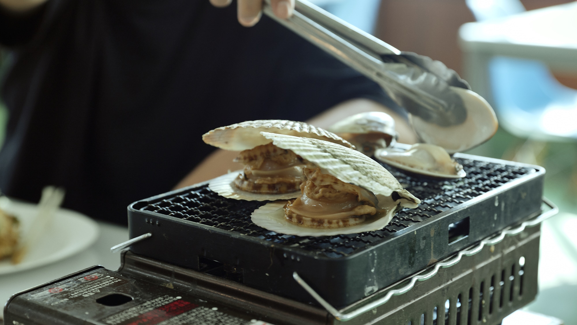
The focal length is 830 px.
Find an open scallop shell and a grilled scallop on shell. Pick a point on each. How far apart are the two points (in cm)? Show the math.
Open scallop shell: pixel (344, 172), depth ≈ 53.2 cm
Grilled scallop on shell: pixel (336, 188), depth ≈ 57.4 cm
Difference in the image plane ≈ 1.2 cm
Depth difference = 57.4 - 53.2 = 4.2 cm
Total distance = √(difference in the image plane² + depth difference²) = √(1.2² + 4.2²) = 4.4 cm
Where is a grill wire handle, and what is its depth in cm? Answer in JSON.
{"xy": [431, 273], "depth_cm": 55.1}
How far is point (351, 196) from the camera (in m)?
0.578
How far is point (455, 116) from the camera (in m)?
0.713
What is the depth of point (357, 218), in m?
0.562
